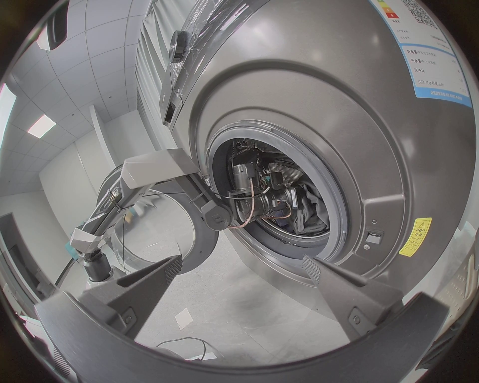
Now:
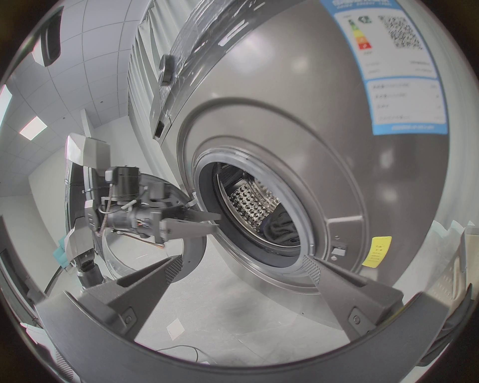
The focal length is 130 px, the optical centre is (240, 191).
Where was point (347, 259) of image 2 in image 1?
[381, 247]
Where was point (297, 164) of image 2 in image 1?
[332, 134]
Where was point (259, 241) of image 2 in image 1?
[276, 231]
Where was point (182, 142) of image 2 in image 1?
[195, 122]
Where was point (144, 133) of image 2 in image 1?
[154, 125]
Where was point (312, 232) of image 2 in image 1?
[345, 216]
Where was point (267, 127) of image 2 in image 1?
[298, 90]
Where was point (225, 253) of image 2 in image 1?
[237, 244]
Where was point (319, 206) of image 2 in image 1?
[356, 184]
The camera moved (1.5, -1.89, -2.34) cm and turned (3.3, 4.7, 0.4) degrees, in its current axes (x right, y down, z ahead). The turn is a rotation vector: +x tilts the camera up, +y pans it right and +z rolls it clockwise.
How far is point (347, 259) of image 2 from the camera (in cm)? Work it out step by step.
In image 1: (381, 247)
Lens distortion: too large to triangulate
Depth by eye ≈ 12.9 cm
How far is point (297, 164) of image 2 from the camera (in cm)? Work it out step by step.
In image 1: (332, 134)
Lens distortion: too large to triangulate
Depth by eye ≈ 12.7 cm
